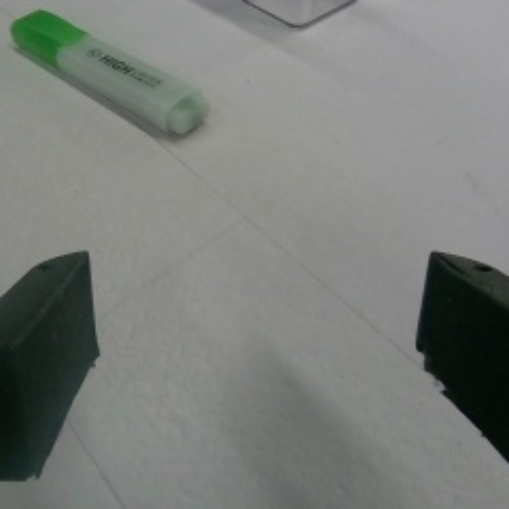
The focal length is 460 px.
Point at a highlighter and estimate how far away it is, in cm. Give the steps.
Pixel: (113, 68)
Edges: (98, 92), (118, 52)
Size in pixels = sqrt((118 - 98)^2 + (92 - 52)^2) = 45 px
Real size: about 2.1 cm
Depth = focal length * real size / size in pixels = 460 * 2.1 / 45 = 21.5 cm
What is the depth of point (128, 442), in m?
0.133
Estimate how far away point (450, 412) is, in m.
0.139
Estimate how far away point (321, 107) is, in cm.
22.0
